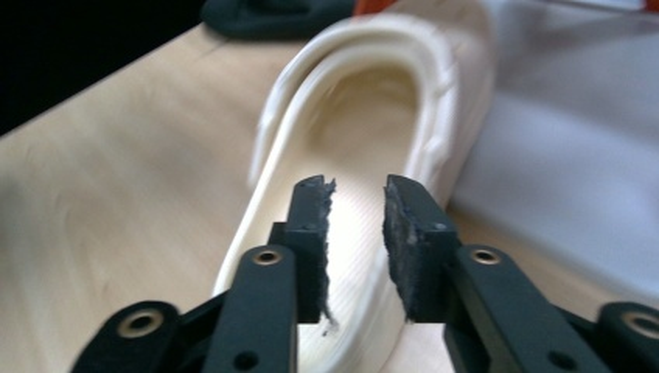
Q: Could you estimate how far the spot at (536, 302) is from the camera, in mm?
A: Somewhere near 58mm.
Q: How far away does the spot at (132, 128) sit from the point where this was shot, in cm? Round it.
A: Looks like 32cm.
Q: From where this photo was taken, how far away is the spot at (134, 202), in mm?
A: The depth is 265mm.
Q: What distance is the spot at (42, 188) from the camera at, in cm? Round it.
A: 29cm.
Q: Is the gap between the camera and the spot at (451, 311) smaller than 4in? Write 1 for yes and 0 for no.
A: 1
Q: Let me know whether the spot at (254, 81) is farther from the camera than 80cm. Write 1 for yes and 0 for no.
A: 0
